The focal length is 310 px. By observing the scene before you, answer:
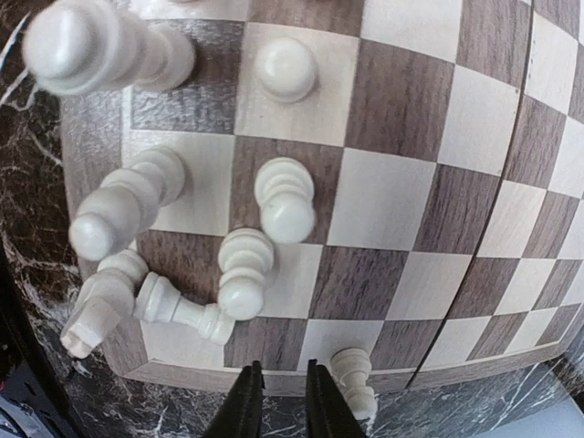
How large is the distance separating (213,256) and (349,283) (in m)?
0.046

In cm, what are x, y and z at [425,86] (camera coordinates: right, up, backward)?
(4.0, 3.7, -7.6)

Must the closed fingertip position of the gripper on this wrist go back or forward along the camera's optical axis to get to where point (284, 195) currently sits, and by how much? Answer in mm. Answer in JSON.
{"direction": "back", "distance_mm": 31}

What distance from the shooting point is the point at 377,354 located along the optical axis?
0.391 feet

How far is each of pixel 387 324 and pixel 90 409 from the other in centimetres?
22.2

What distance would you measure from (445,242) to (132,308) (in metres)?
0.103

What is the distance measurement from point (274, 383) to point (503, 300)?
10.9 centimetres

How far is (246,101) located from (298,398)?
16.9 centimetres

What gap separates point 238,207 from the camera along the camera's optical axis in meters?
0.089

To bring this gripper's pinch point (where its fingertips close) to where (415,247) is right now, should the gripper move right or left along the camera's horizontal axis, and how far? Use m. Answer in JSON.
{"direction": "right", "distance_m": 0.044}

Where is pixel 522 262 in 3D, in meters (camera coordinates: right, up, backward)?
(0.102, -0.018, -0.105)

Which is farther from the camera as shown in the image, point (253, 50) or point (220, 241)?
point (220, 241)

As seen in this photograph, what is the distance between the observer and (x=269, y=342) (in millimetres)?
112

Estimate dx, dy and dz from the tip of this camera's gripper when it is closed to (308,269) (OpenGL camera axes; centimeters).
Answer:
(0.8, 3.6, -0.5)

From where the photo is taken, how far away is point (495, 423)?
23.5 cm

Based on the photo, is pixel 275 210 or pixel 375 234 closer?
pixel 275 210

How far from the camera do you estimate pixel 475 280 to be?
0.348ft

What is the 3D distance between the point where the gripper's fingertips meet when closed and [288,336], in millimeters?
20

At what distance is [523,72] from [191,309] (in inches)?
5.28

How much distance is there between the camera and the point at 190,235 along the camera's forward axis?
9.2 cm

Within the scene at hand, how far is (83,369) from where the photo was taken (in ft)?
0.506

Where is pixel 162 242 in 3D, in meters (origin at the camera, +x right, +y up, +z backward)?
(-0.038, -0.007, -0.093)

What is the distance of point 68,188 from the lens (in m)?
0.083

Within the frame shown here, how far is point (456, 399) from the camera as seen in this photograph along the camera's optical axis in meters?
0.192
